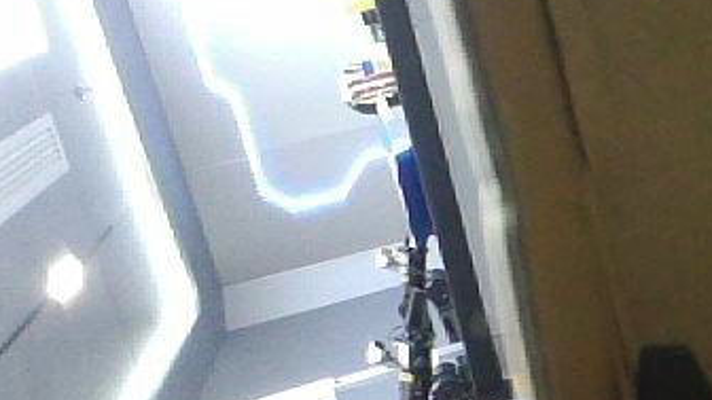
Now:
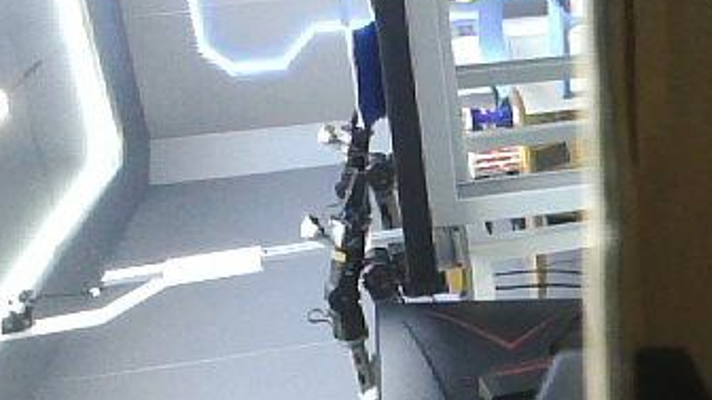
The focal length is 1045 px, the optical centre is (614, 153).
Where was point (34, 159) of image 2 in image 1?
[114, 322]
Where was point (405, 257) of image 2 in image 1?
[470, 368]
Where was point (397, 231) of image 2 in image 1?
[460, 344]
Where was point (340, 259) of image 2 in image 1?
[408, 380]
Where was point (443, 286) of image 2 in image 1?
[510, 394]
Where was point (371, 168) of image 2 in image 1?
[431, 285]
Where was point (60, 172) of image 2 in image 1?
[139, 331]
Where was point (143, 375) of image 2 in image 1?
out of view
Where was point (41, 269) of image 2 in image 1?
out of view
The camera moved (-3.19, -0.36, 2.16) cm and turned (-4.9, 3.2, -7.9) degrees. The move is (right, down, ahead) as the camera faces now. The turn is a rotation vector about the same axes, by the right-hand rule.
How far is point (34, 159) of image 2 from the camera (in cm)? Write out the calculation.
Match in image 1: (114, 322)
Lens distortion: too large to triangulate
Estimated depth ≈ 413.9 cm
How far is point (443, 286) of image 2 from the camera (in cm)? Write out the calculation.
Match in image 1: (510, 394)
Lens distortion: small
Corrected for the turn = (510, 394) rotated by (4.9, -3.2, 7.9) degrees = (427, 283)
Disparity in x = 427 - 443 = -16 px
Pixels from centre = 427 - 614 = -187 px
Depth = (focal length · move right - pixels from centre · move ahead) / disparity = (1045 · (-3.19) - (-187) · 2.16) / (-16) = (-3333.55 - (-403.92)) / (-16) = -2929.63 / (-16) = 183.1 cm
